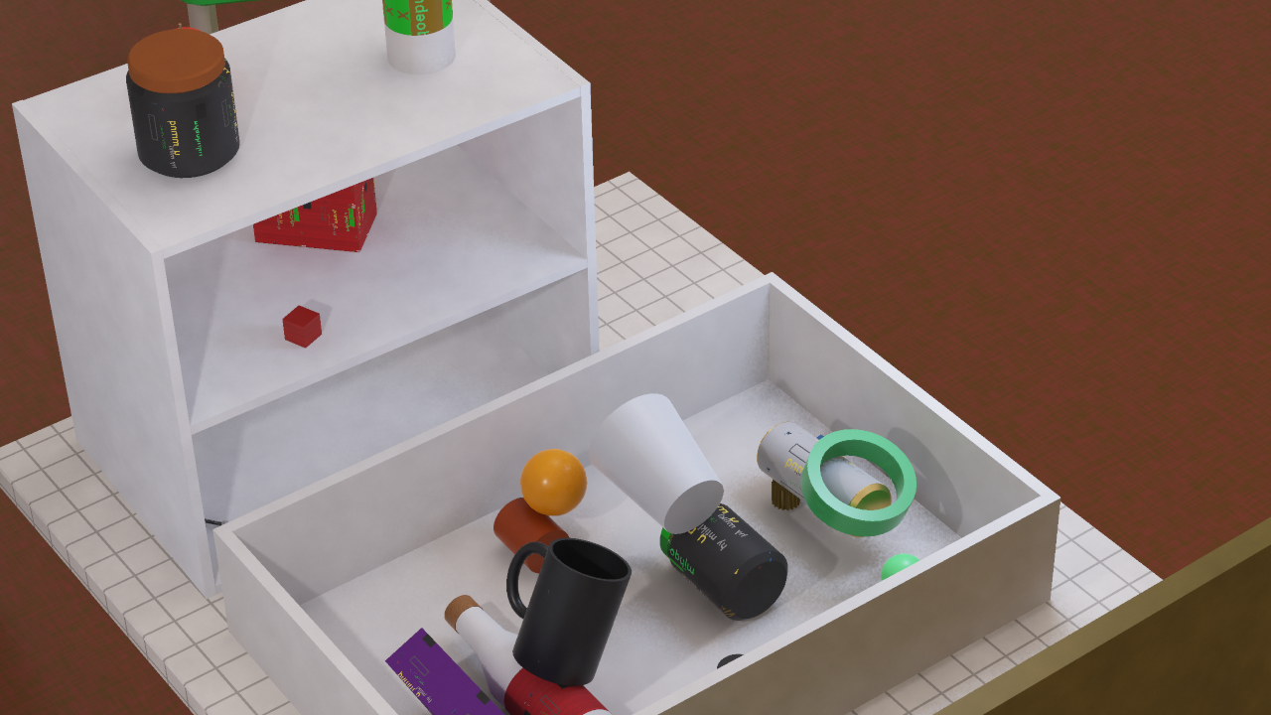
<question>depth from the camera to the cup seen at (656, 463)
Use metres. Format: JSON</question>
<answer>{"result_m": 2.37}</answer>
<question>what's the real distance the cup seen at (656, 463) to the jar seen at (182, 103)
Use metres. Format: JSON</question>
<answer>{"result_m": 0.50}</answer>
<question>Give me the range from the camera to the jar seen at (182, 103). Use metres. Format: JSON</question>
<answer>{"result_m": 2.24}</answer>
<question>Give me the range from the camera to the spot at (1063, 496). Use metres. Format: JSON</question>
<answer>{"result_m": 3.55}</answer>
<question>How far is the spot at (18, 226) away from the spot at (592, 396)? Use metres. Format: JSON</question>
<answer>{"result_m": 1.77}</answer>
